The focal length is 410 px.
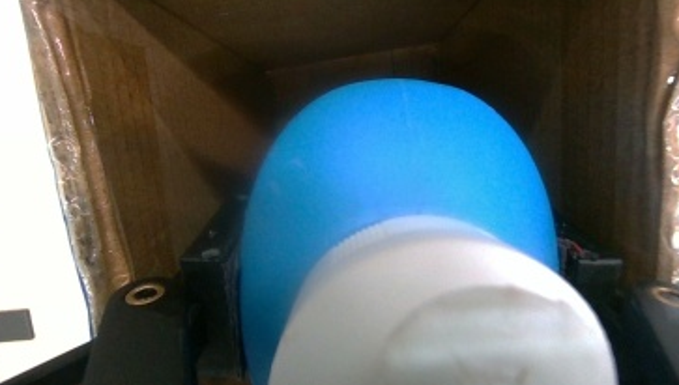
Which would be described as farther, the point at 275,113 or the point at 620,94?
the point at 275,113

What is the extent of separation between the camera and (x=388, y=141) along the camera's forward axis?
7.6 cm

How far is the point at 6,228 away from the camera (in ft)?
0.86

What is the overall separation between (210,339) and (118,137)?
0.04 m

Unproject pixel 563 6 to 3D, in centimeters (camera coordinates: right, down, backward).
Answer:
(4.8, -4.0, -8.6)

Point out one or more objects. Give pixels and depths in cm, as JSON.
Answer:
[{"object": "box", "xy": [141, 133], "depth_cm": 8.6}, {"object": "blue bottle", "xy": [393, 169], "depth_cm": 7.4}, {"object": "white cap", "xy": [440, 337], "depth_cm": 5.0}]

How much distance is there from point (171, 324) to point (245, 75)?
130mm

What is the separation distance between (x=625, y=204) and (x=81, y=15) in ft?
0.34

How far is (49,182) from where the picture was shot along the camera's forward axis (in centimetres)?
25.7

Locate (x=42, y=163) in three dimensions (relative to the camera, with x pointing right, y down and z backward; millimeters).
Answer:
(-189, -18, -256)

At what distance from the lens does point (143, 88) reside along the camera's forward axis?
8.8 centimetres

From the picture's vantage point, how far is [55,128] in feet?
0.21

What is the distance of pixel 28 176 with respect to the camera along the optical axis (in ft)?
0.84

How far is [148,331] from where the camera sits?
2.46 inches

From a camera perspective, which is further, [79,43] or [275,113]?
[275,113]

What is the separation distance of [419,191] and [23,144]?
11.13 inches

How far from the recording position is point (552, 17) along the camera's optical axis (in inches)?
3.60

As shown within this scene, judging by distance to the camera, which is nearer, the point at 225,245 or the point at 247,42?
the point at 225,245
